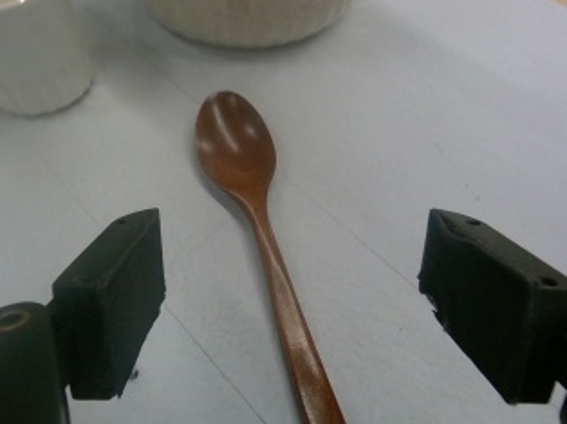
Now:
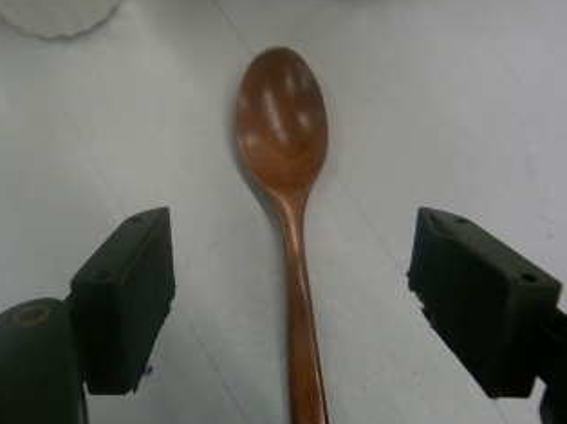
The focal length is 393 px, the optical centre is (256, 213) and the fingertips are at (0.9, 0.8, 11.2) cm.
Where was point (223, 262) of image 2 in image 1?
[202, 262]
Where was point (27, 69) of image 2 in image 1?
[16, 140]
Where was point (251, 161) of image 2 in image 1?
[214, 175]
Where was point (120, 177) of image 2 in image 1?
[101, 209]
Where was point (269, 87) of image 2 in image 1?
[219, 116]
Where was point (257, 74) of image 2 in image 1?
[207, 109]
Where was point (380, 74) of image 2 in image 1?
[306, 105]
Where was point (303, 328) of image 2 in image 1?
[287, 304]
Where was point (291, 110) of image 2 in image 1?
[238, 125]
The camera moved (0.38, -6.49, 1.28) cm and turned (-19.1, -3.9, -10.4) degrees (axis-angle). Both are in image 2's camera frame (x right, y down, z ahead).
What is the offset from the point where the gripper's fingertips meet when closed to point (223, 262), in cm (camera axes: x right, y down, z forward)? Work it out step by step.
In image 1: (202, 262)
Lens distortion: small
Without the rotation = (202, 262) rotated by (19.1, 3.9, 10.4) degrees = (232, 122)
Disparity in y = 122 - 262 = -140 px
Pixels from centre = 122 - 213 = -91 px
Depth = (focal length × move down - pixels from centre × move ahead) / disparity = (393 × (-6.49) - (-91) × 1.28) / (-140) = (-2550.57 - (-116.48)) / (-140) = -2434.09 / (-140) = 17.4 cm
Right of the camera = (x - centre x) × depth / focal length = (223 - 256) × 17.4 / 393 = -1.5 cm
Down from the camera = (y - centre y) × depth / focal length = (262 - 213) × 17.4 / 393 = 2.2 cm
From the fingertips = (right, down, depth) - fingertips = (-1.5, 2.2, 17.4) - (0.9, 0.8, 11.2) = (-2.4, 1.4, 6.2) cm
Between the fingers? no
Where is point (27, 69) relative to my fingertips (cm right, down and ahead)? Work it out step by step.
In image 1: (16, 140)
Lens distortion: small
Without the rotation = (16, 140) rotated by (19.1, 3.9, 10.4) degrees = (51, -51)
Disparity in y = -51 - 69 = -120 px
Pixels from centre = -51 - 213 = -264 px
Depth = (focal length × move down - pixels from centre × move ahead) / disparity = (393 × (-6.49) - (-264) × 1.28) / (-120) = (-2550.57 - (-337.92)) / (-120) = -2212.65 / (-120) = 18.4 cm
Right of the camera = (x - centre x) × depth / focal length = (27 - 256) × 18.4 / 393 = -10.7 cm
Down from the camera = (y - centre y) × depth / focal length = (69 - 213) × 18.4 / 393 = -6.7 cm
From the fingertips = (right, down, depth) - fingertips = (-10.7, -6.7, 18.4) - (0.9, 0.8, 11.2) = (-11.6, -7.5, 7.2) cm
Between the fingers? no
